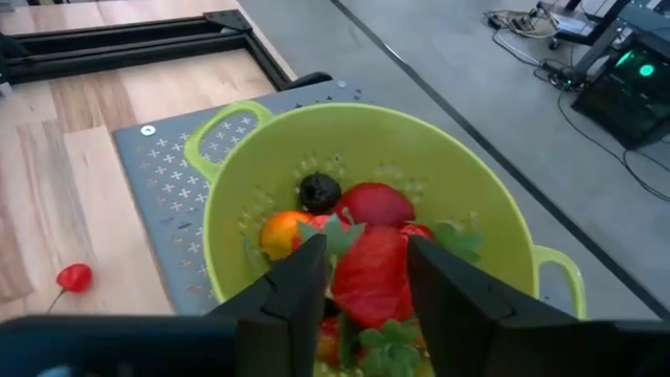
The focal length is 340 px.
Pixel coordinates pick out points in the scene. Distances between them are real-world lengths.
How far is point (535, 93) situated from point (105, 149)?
8.648 ft

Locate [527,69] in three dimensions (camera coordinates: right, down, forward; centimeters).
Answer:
(143.8, -89.6, 252.4)

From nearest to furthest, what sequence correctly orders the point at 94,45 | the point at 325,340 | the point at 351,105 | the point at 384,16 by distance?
the point at 325,340 → the point at 351,105 → the point at 94,45 → the point at 384,16

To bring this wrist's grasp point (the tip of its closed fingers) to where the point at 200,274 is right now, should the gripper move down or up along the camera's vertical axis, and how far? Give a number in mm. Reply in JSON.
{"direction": "down", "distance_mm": 31}

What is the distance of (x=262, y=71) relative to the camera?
1.727 feet

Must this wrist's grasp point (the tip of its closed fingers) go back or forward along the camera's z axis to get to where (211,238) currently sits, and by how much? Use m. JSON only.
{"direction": "forward", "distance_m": 0.028}

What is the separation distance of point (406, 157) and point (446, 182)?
0.028 m

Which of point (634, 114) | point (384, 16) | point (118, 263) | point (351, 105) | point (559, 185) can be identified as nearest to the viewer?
point (351, 105)

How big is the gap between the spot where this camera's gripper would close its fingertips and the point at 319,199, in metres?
0.088

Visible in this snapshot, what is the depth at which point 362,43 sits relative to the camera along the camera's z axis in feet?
7.534

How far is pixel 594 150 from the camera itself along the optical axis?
2.079 metres

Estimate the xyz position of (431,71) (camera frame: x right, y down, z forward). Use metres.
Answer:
(0.647, -0.783, 2.255)

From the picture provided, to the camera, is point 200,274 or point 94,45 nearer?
point 200,274

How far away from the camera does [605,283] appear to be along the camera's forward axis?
4.915 feet

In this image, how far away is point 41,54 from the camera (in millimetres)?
446

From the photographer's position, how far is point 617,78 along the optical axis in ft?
7.005

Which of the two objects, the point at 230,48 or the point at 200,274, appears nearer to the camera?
the point at 200,274

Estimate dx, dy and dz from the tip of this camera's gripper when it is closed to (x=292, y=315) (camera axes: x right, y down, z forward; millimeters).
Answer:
(-18, 4, -48)

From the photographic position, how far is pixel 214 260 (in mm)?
131

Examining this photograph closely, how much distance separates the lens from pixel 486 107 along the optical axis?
213.5cm

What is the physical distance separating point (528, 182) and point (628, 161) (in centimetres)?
85.2

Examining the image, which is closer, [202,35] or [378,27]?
[202,35]

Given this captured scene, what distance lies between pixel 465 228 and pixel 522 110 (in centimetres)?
236.2

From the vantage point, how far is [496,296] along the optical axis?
6.6cm

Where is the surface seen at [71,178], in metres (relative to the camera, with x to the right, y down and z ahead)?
(-0.280, -0.012, 0.361)

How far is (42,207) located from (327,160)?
12.41 inches

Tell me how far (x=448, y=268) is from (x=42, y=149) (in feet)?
1.515
